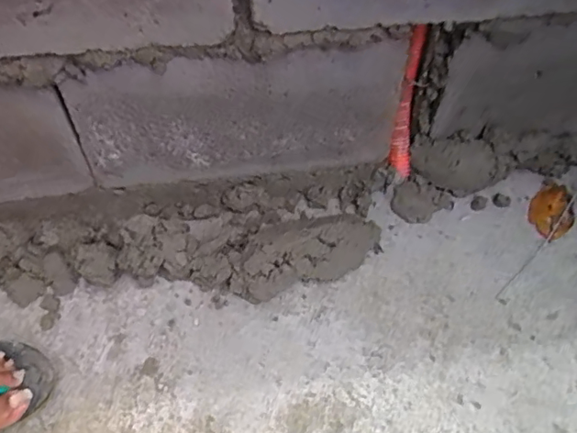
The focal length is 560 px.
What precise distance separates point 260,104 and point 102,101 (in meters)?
0.180

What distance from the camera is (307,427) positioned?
603 mm

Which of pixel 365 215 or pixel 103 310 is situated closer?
pixel 103 310

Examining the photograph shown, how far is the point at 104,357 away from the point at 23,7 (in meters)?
0.382

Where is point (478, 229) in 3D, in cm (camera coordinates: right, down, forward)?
(25.7, 1.8, 76.3)

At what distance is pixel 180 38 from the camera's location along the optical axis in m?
0.572

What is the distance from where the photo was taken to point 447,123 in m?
0.765

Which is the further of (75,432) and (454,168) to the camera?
(454,168)

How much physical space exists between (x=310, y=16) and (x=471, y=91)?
0.921 feet

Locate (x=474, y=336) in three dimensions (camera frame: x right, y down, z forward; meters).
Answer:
(0.222, 0.143, 0.670)

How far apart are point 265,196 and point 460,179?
0.897 ft

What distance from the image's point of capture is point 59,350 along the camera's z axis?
654mm

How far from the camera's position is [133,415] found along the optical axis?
1.990ft

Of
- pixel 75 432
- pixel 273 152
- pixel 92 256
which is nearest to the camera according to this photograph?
pixel 75 432

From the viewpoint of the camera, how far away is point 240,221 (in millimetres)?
768

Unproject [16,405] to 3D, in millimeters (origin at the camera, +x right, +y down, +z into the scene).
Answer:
(-294, 204, 592)

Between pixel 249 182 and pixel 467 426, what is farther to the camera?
pixel 249 182

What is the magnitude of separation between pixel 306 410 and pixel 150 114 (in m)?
0.382

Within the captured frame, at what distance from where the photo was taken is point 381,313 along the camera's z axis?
2.246 feet

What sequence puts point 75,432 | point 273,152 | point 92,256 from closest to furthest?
point 75,432, point 92,256, point 273,152

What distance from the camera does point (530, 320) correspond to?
68.5 cm

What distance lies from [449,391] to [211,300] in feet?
0.979

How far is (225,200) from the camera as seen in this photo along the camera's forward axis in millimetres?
762
